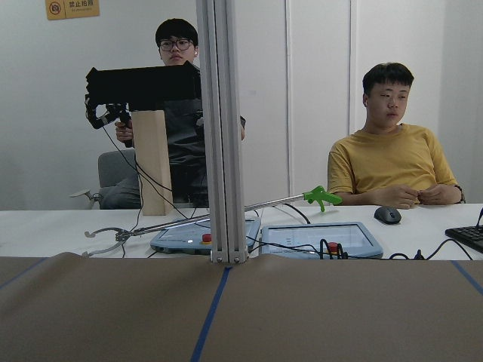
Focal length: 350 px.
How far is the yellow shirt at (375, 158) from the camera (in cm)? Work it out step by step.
Actual span ≈ 48.7 cm
Edge pixels: (328, 161), (443, 154)
Span in the image = √((443 − 328)² + (161 − 154)²) = 115 px
Depth = focal length × actual span / span in the image = 350 × 48.7 / 115 = 148.2 cm
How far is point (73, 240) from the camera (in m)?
1.11
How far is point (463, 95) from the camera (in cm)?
233.6
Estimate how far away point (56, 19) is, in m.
2.49
